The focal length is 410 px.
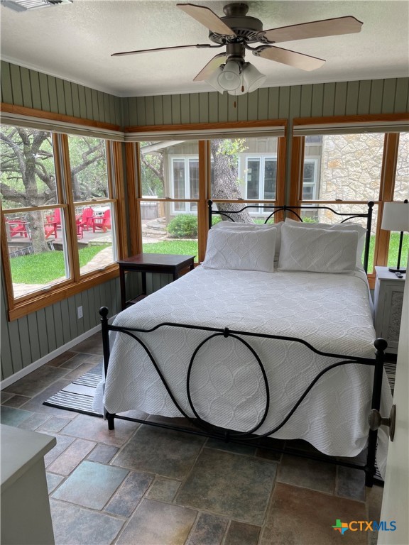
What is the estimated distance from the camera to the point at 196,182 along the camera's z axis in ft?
14.4

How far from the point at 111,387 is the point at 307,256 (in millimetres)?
1897

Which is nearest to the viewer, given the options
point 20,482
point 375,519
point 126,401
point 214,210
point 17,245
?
point 20,482

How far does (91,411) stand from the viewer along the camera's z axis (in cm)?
272

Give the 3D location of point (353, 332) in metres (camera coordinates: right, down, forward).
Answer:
(0.78, 0.31, 2.12)

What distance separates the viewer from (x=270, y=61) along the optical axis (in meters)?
3.14

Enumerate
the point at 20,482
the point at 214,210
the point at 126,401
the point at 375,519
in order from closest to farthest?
1. the point at 20,482
2. the point at 375,519
3. the point at 126,401
4. the point at 214,210

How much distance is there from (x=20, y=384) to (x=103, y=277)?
4.60ft

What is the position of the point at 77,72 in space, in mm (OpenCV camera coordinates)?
(-1059, -1661, 3377)

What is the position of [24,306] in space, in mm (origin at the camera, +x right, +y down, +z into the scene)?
(-1407, 269, 3176)

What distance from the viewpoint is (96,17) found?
2.19 m

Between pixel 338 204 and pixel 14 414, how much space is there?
10.8 ft

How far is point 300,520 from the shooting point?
1862mm

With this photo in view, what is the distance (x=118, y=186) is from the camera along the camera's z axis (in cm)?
443

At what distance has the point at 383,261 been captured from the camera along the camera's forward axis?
12.9 feet

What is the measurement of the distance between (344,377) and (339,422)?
0.75ft

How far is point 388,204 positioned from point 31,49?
2928mm

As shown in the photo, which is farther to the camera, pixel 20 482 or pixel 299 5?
pixel 299 5

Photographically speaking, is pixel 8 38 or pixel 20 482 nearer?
pixel 20 482

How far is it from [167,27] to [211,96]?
5.80 feet

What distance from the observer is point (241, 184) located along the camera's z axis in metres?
4.22

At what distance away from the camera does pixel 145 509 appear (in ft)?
6.31

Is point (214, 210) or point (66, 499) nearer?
point (66, 499)
